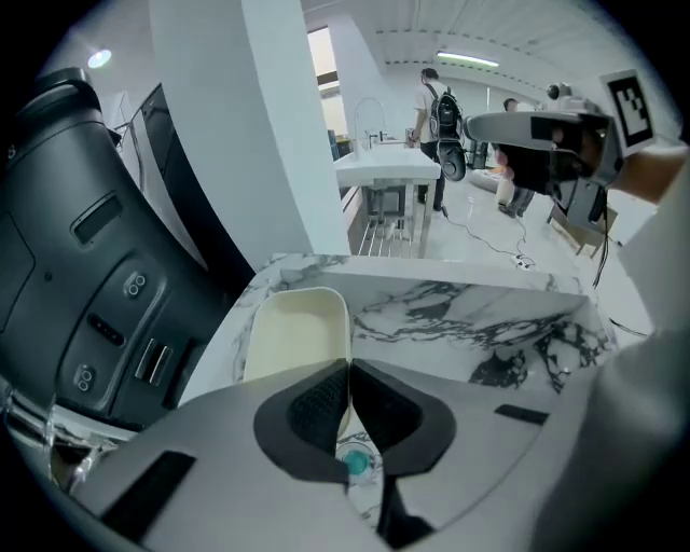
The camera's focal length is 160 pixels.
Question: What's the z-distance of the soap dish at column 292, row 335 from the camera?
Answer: ~0.132 metres

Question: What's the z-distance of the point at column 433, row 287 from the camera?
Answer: ~0.147 metres

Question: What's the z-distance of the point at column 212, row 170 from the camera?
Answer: ~0.229 metres

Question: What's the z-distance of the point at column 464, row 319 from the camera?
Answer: ~0.169 metres

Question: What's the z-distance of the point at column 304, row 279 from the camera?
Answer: ~0.188 metres

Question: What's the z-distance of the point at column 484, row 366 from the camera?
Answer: ~0.196 metres

